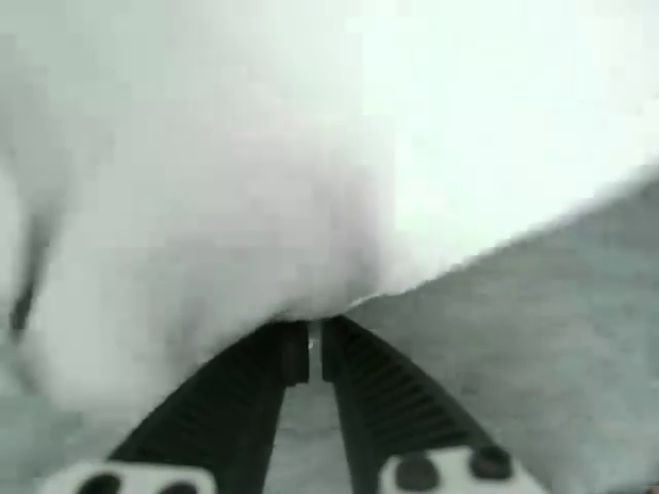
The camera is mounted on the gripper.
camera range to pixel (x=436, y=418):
10 cm
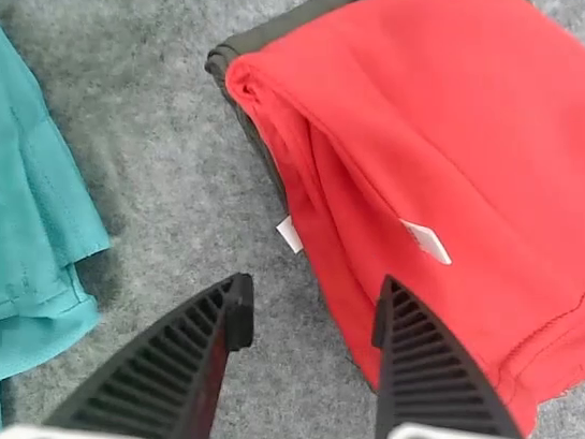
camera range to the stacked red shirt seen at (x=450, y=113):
18 cm
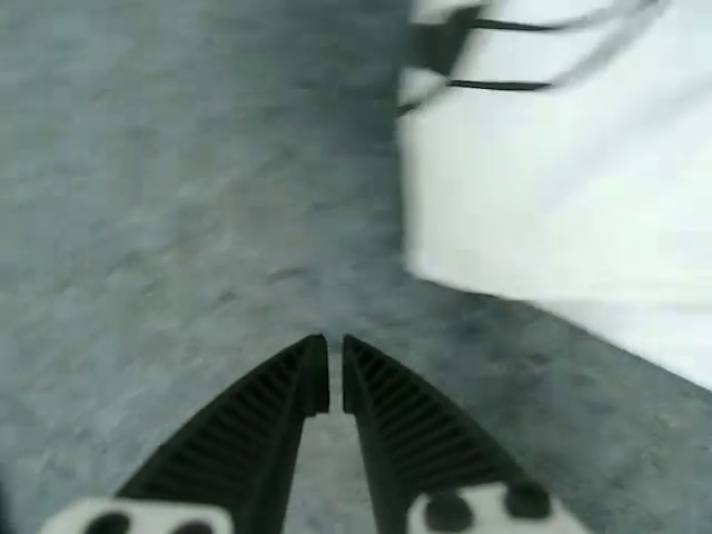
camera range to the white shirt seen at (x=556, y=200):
21 cm
